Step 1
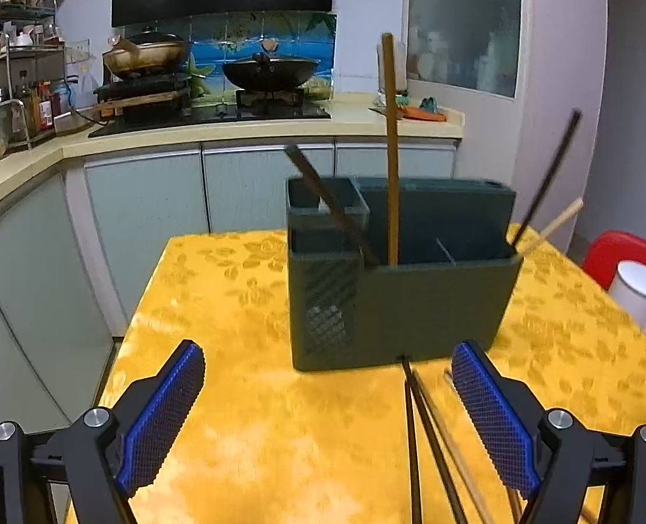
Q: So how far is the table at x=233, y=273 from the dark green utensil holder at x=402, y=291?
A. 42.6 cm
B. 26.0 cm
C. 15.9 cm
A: B
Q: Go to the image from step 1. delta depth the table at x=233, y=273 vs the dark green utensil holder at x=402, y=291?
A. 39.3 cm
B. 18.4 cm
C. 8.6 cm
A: B
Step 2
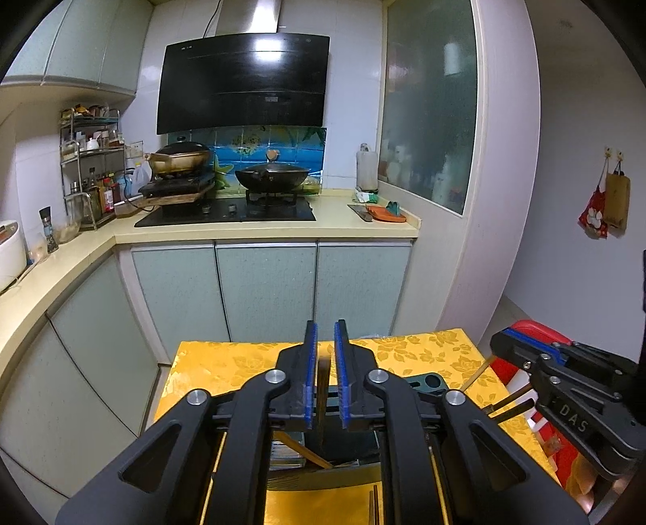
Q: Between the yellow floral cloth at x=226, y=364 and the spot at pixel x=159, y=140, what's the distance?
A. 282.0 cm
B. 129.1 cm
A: B
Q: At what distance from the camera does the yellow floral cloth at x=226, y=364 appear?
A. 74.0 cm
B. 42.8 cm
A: B
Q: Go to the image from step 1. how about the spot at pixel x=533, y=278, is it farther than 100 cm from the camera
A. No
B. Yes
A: A
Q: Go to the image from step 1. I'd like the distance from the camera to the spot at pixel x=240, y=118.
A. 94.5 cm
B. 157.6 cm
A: A
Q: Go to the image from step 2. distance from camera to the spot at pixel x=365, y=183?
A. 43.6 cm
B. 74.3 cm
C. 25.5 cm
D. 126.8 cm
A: D
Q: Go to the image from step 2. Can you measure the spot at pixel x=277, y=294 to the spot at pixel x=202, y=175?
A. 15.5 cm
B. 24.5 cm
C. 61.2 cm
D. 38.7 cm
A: C
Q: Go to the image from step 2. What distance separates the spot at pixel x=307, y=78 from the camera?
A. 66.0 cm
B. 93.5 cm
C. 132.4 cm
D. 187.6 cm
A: B
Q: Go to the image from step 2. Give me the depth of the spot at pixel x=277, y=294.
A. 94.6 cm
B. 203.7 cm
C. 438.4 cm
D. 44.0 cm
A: A
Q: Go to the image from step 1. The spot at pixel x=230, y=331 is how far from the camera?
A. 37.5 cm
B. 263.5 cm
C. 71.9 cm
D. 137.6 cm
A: A
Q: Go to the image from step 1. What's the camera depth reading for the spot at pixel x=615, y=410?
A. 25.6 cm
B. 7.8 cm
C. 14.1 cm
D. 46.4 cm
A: A
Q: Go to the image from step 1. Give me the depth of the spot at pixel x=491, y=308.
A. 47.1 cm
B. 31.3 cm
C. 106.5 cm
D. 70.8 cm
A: B
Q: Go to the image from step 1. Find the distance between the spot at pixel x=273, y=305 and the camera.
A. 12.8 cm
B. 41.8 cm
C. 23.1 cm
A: B
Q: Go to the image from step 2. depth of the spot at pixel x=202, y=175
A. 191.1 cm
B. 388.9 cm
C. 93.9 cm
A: C
